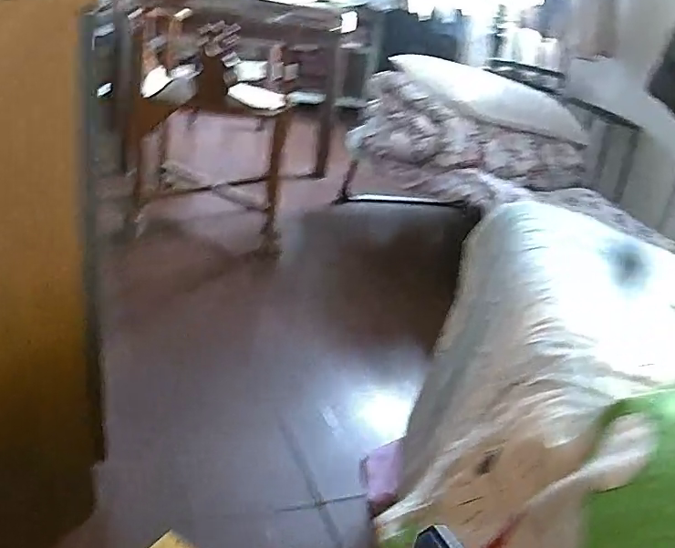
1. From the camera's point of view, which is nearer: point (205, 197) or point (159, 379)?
point (159, 379)
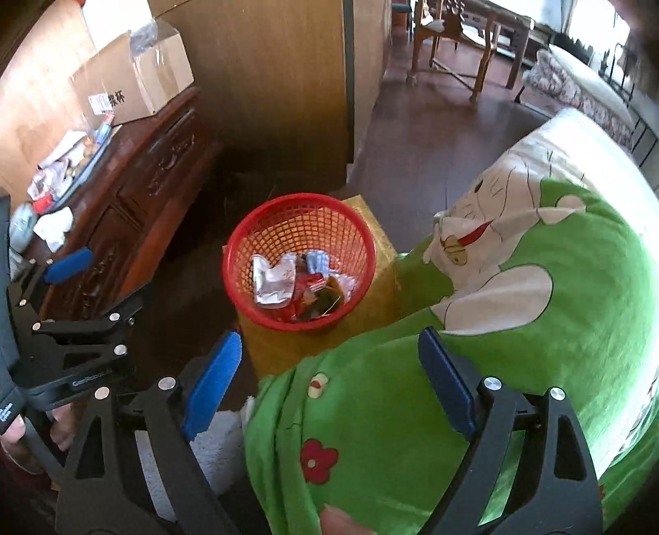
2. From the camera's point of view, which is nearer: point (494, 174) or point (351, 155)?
point (494, 174)
